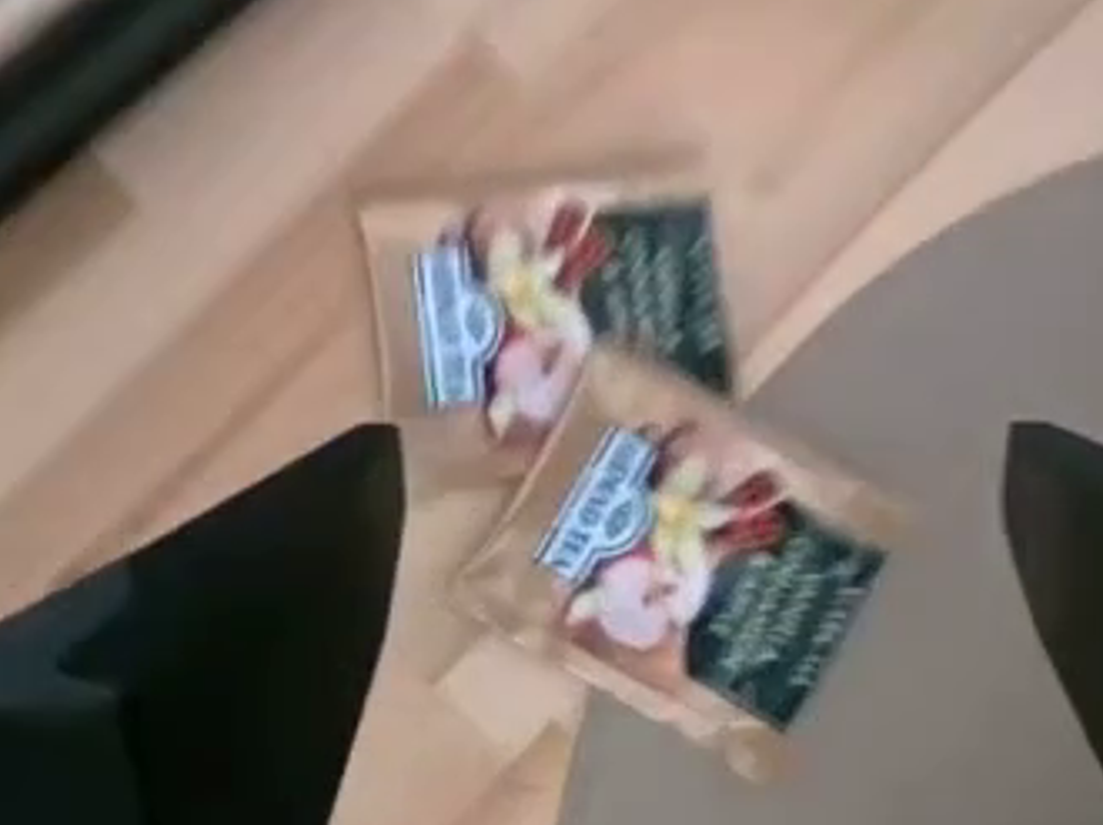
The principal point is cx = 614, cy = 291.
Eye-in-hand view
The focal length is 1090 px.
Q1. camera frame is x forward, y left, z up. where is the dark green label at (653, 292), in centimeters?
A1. [23.6, -0.9, 0.0]

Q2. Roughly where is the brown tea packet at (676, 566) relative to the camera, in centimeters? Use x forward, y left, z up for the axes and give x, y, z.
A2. [22.7, -1.3, -5.8]

